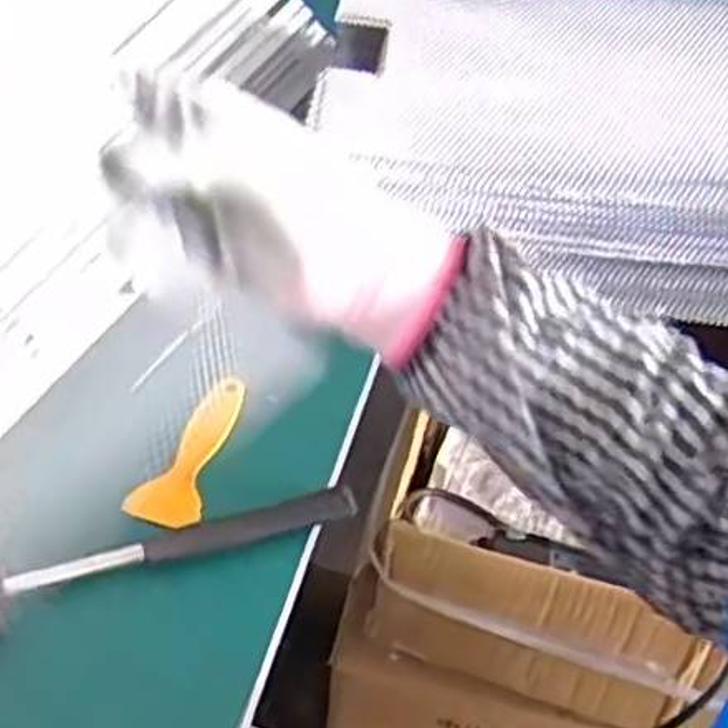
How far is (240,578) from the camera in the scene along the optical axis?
585 millimetres

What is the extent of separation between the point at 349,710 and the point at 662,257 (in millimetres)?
519

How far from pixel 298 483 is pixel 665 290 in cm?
31.3

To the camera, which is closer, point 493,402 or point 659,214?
point 493,402

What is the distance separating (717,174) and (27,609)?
0.527 m

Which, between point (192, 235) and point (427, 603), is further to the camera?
point (427, 603)

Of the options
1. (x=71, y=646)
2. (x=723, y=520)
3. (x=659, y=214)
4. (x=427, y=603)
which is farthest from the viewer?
(x=427, y=603)

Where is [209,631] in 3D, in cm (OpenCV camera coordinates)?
(-9.7, 16.8, 58.4)

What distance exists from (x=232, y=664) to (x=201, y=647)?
0.073 ft

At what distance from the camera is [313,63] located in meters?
0.908

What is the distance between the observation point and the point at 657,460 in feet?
1.452

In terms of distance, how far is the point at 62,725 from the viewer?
0.549m

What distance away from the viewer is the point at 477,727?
0.881m

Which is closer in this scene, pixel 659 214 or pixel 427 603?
pixel 659 214

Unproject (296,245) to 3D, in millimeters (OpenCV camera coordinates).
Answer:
(-30, -50, 428)

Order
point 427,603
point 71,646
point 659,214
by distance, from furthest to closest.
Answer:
point 427,603 → point 659,214 → point 71,646

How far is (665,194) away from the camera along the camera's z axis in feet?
2.232

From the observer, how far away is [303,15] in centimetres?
90.9

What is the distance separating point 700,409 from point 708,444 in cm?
1.6

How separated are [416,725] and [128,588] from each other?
0.439m

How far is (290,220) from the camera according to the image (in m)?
0.424

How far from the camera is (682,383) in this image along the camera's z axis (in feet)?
1.469

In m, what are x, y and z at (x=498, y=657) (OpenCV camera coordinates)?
(0.111, 0.242, 0.777)
